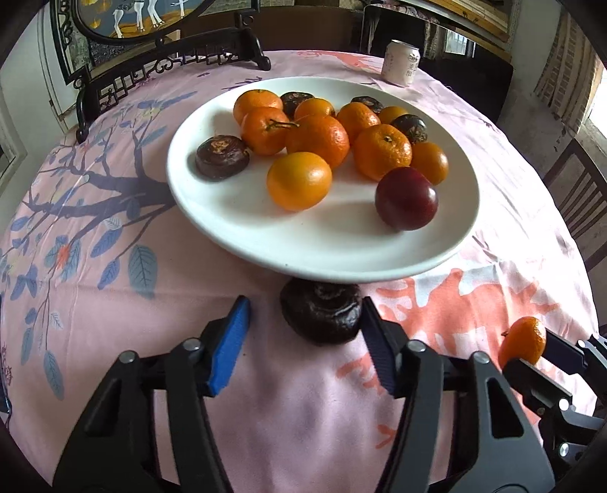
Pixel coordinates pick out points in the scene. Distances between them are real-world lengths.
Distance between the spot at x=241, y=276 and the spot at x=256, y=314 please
2.5 centimetres
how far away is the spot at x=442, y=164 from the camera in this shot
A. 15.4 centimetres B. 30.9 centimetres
A
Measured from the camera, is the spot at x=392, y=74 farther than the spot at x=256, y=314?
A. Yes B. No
A
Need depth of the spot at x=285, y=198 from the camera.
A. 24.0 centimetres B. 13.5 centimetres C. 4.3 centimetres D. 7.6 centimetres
B
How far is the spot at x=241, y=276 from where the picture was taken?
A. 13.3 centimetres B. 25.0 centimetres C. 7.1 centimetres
A
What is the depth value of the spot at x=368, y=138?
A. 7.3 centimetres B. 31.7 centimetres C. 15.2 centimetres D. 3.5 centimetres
C
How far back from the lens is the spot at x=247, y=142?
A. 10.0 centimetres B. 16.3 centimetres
B
